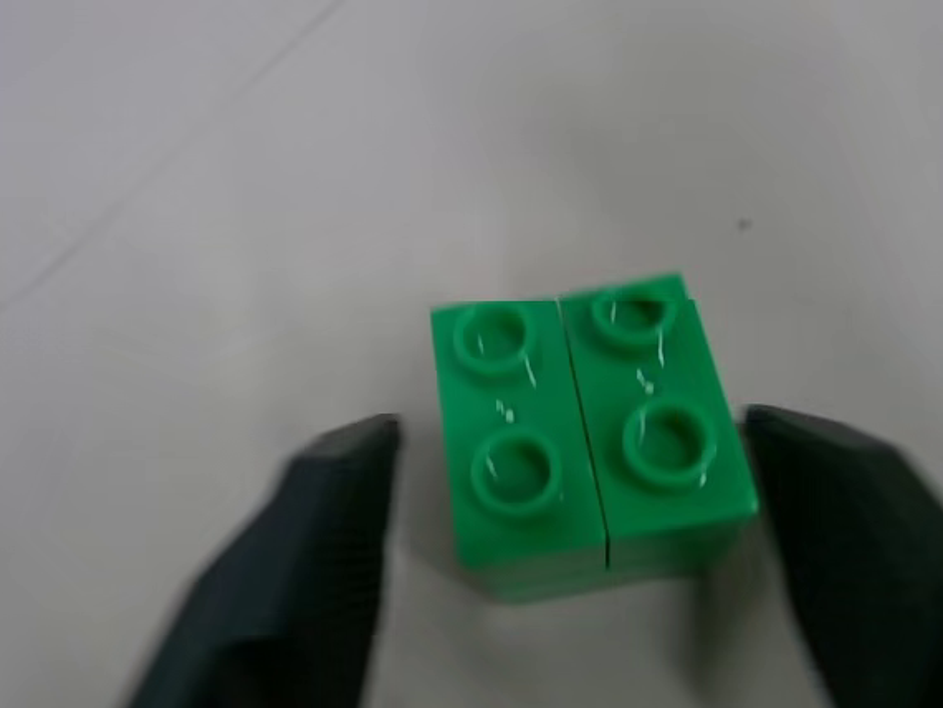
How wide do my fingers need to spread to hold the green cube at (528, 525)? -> 1.8 centimeters
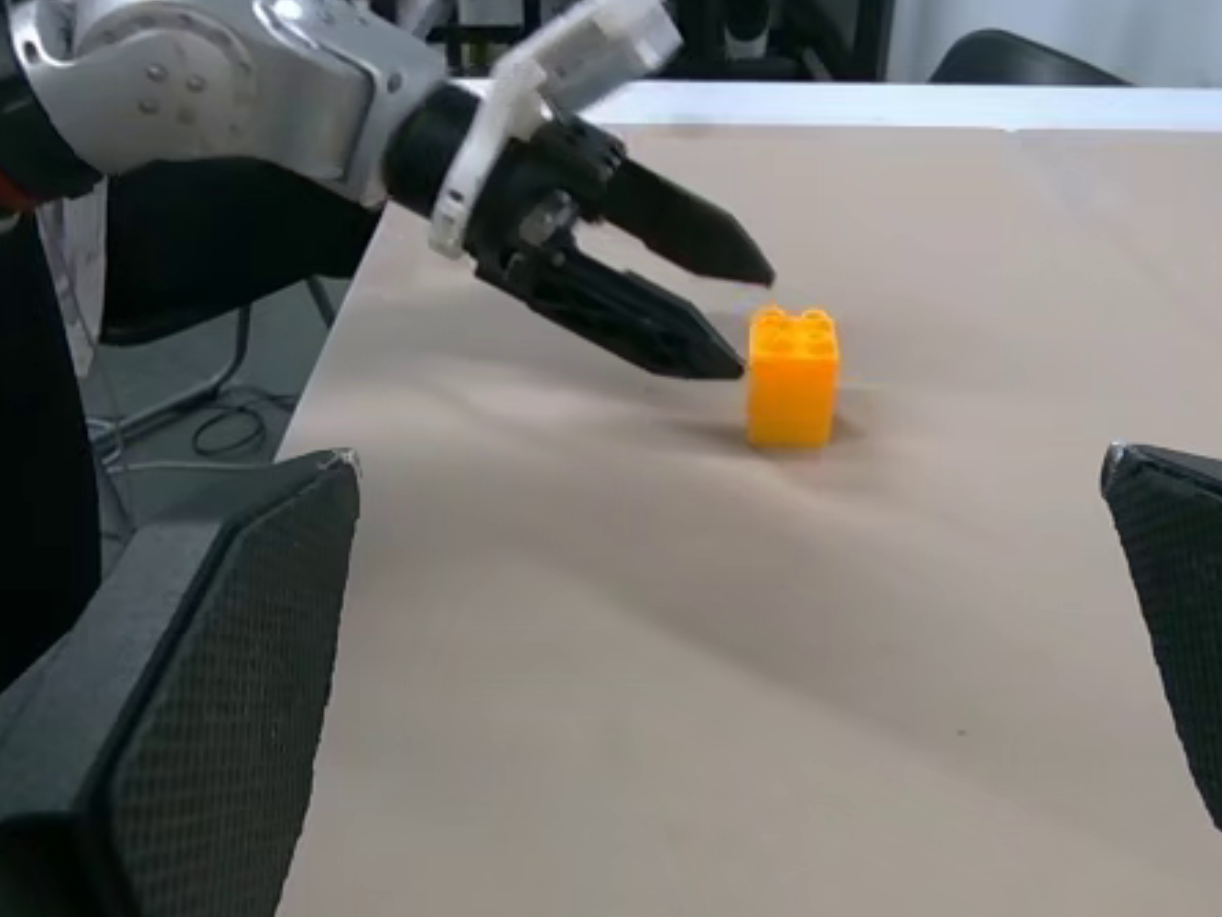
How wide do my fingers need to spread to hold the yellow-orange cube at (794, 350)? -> 3.0 centimeters
